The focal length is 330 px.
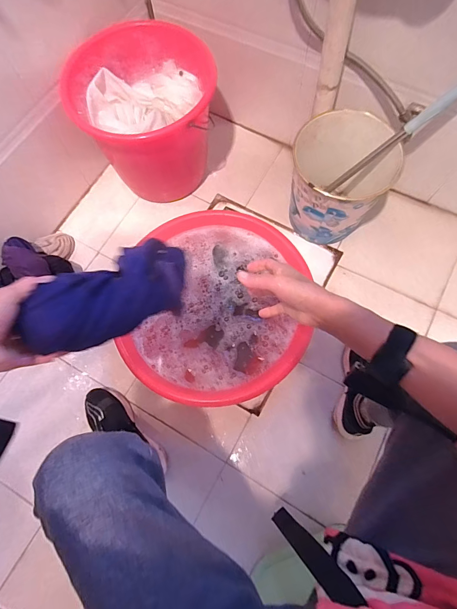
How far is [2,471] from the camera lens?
805mm

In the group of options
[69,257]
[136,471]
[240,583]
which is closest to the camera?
[136,471]

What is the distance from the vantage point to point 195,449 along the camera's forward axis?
0.82m

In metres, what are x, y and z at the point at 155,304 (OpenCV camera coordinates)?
(-0.092, 0.000, 0.418)

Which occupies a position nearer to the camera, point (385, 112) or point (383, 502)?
point (383, 502)

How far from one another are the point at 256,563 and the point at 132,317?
0.66 m

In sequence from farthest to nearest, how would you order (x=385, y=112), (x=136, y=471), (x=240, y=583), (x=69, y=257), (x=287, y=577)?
(x=69, y=257), (x=385, y=112), (x=287, y=577), (x=240, y=583), (x=136, y=471)

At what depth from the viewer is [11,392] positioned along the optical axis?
34.22 inches

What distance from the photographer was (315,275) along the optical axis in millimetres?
960

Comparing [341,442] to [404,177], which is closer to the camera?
[341,442]

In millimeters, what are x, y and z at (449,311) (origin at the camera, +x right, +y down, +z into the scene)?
(628, 20, 938)

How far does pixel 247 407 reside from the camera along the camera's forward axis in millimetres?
852

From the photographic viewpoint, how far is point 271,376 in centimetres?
76.6

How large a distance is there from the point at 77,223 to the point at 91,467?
864 millimetres

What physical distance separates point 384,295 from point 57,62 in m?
1.00

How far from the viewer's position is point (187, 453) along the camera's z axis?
0.81 meters

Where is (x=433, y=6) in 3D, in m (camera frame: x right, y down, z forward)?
(0.381, -0.554, 0.614)

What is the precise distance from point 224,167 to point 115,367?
716 mm

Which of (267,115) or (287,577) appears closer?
(287,577)

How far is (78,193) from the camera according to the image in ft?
3.38

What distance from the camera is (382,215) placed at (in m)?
1.02

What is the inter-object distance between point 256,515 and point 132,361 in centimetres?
45.9

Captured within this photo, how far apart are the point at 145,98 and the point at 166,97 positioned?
0.05 meters
